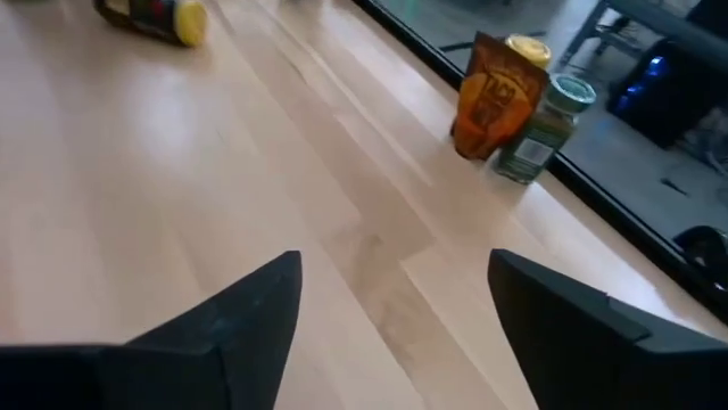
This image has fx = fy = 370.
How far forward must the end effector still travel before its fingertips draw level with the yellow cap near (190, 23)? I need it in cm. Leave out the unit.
35.7
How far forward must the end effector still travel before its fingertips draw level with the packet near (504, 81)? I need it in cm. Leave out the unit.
27.3
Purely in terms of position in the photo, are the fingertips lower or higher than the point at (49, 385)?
Higher
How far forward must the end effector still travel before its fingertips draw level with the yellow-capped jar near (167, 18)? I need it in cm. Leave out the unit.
34.8
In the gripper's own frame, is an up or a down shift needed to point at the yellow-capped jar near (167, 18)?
up
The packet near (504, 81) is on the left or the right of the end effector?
right
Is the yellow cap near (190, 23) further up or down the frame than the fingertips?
Up
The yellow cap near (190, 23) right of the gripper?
No
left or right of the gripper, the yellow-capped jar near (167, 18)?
left
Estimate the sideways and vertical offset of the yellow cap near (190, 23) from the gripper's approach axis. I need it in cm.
20.2 to the left / 10.0 up
